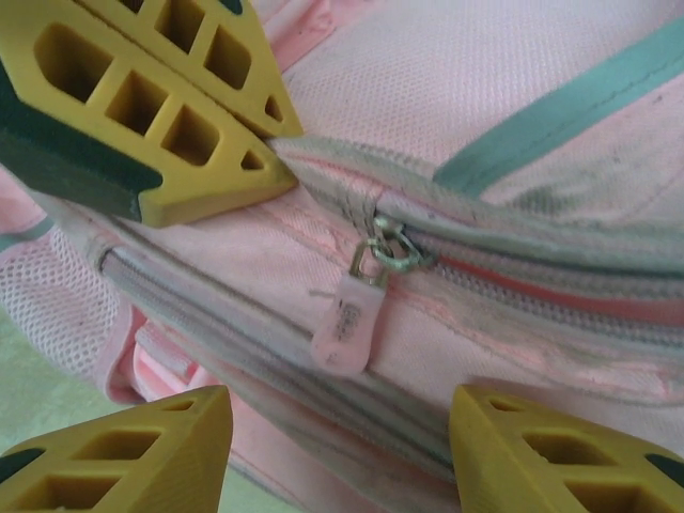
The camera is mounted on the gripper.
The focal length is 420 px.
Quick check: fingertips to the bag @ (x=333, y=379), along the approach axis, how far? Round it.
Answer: Around 1 cm to go.
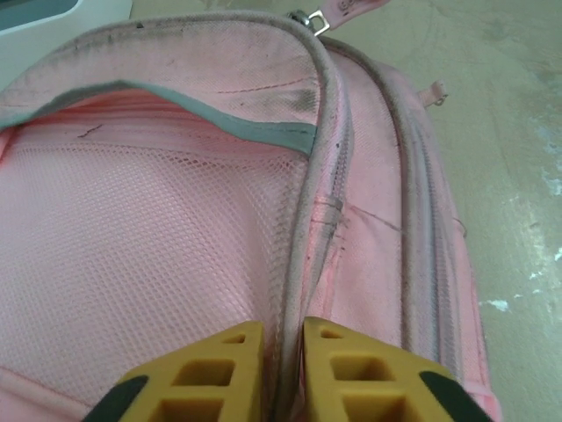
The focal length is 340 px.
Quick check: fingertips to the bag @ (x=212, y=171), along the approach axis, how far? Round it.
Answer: Around 5 cm to go.
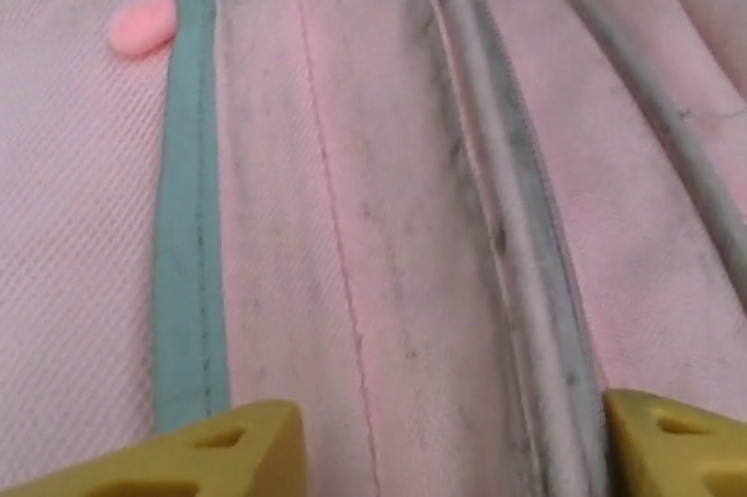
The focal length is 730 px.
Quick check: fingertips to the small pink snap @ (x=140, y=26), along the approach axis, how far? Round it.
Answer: Around 8 cm to go.
